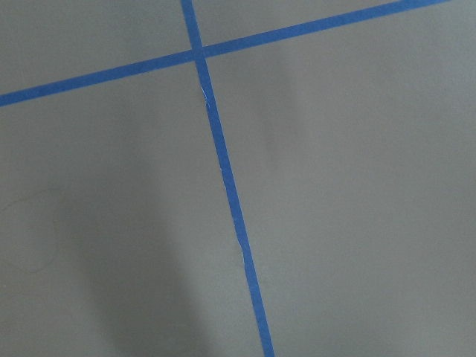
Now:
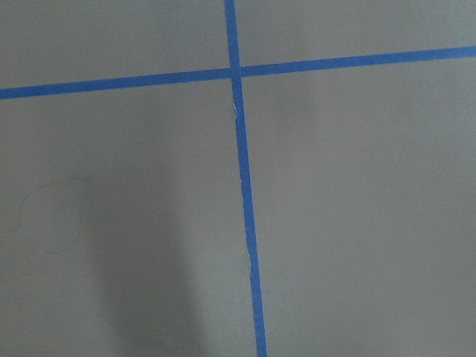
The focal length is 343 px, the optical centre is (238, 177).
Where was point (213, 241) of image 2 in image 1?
[200, 236]
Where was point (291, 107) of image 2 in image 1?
[264, 83]
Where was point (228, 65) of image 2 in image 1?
[190, 47]
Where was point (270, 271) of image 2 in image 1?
[265, 260]
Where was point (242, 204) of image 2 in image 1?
[225, 194]
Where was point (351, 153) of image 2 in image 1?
[334, 124]
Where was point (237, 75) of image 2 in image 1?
[201, 56]
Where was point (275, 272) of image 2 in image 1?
[270, 260]
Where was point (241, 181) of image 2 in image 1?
[221, 169]
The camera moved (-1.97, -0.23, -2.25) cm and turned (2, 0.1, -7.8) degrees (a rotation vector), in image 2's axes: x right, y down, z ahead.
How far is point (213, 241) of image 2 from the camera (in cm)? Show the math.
Same point in image 1: (200, 236)
Lens distortion: small
Without the rotation = (200, 236) rotated by (-2, -0.1, 7.8) degrees = (191, 243)
Parallax in x = 191 - 213 = -22 px
Pixels from centre = 191 - 238 = -47 px
Depth = (focal length × move right - pixels from centre × move ahead) / parallax = (343 × (-1.97) - (-47) × (-2.25)) / (-22) = (-675.71 - 105.75) / (-22) = -781.46 / (-22) = 35.5 cm
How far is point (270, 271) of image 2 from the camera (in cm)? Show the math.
Same point in image 1: (265, 260)
Lens distortion: small
Without the rotation = (265, 260) rotated by (-2, -0.1, 7.8) degrees = (252, 276)
Parallax in x = 252 - 270 = -18 px
Pixels from centre = 252 - 238 = 14 px
Depth = (focal length × move right - pixels from centre × move ahead) / parallax = (343 × (-1.97) - 14 × (-2.25)) / (-18) = (-675.71 - (-31.5)) / (-18) = -644.21 / (-18) = 35.8 cm
